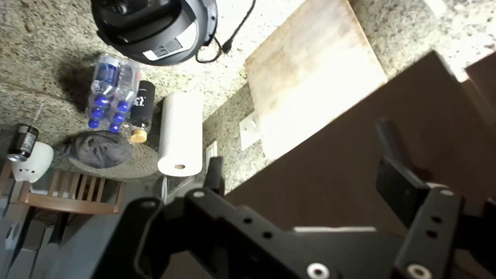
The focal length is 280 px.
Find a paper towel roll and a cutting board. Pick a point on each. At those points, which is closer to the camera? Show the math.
Paper towel roll: pixel (181, 129), depth ≈ 102.8 cm
Cutting board: pixel (314, 69), depth ≈ 74.4 cm
Depths: 74.4 < 102.8
Closer: cutting board
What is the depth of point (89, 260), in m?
2.269
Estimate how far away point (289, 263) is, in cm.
7.2
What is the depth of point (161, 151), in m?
0.995
